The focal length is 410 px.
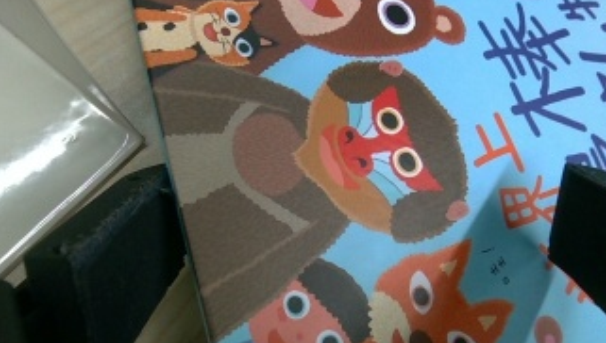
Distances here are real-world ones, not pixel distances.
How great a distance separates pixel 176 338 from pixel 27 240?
1.76 inches

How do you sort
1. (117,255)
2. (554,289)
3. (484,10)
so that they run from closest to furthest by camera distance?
(117,255) → (554,289) → (484,10)

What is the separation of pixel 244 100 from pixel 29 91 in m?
0.069

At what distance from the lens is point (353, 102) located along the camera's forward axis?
3.67 inches

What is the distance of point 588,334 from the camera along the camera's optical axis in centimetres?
8.8

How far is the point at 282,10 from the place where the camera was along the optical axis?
9.7 centimetres

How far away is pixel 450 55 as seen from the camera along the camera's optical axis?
0.338 feet

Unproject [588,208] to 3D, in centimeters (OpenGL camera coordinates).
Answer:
(5.7, -0.7, -7.8)

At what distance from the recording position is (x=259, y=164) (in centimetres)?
8.5

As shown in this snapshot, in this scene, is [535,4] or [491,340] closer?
[491,340]

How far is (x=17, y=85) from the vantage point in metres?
0.117

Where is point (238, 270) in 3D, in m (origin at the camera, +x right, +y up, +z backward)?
(-0.012, -0.018, -0.079)

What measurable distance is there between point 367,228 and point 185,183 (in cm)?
3.8

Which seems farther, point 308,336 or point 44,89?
point 44,89

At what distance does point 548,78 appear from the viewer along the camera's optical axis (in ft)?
0.366

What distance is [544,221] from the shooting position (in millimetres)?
94

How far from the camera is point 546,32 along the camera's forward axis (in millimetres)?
119

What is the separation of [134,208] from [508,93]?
0.305 ft

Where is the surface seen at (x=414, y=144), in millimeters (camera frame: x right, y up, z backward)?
(26, 6, -93)

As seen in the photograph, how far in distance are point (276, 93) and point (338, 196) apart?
0.027 metres

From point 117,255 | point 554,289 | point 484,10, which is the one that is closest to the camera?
point 117,255

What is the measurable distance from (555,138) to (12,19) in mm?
148

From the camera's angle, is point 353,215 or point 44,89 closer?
point 353,215
